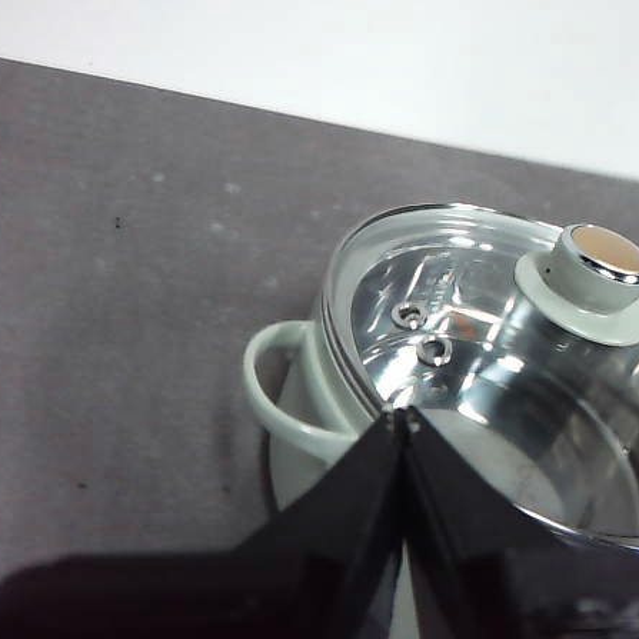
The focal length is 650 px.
[request] Ignoring left-right and up-down, how far ahead of the fingers along the gripper's axis is the lid at (561, 382), in centimeters? Just the number.
[reply] 24.9
[request] do i go right to grab the lid at (561, 382)?
[reply] yes
